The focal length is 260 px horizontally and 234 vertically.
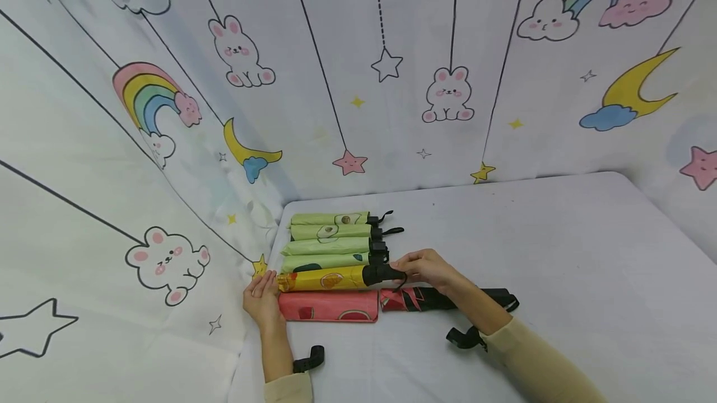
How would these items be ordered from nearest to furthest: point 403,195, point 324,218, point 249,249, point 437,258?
point 437,258 < point 249,249 < point 324,218 < point 403,195

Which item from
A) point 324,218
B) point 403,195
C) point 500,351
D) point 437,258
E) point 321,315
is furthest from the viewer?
point 403,195

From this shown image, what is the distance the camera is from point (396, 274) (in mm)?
549

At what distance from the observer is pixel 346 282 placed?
56.7 centimetres

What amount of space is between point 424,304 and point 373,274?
0.141m

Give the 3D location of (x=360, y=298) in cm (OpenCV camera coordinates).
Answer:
(0.9, 23.9, 58.1)

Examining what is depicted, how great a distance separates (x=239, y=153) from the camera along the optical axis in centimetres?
70.1

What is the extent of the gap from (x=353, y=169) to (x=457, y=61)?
1.284 ft

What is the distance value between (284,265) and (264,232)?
0.470 ft

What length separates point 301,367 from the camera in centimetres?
50.0

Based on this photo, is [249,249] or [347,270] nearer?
[347,270]

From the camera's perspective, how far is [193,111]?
540mm

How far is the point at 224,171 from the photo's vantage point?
608 millimetres

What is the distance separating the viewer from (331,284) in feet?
1.920

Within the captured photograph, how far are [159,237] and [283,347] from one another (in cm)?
31.6

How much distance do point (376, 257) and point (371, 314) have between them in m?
0.150

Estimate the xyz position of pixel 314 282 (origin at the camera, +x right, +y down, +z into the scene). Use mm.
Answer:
(-94, 204, 595)

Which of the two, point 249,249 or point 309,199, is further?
point 309,199

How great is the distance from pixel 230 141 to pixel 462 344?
71.4cm

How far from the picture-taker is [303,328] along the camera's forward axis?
586 millimetres

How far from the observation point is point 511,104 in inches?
23.64

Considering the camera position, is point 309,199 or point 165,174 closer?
point 165,174

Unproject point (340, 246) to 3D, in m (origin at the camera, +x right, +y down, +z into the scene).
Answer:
(-0.040, 0.130, 0.677)
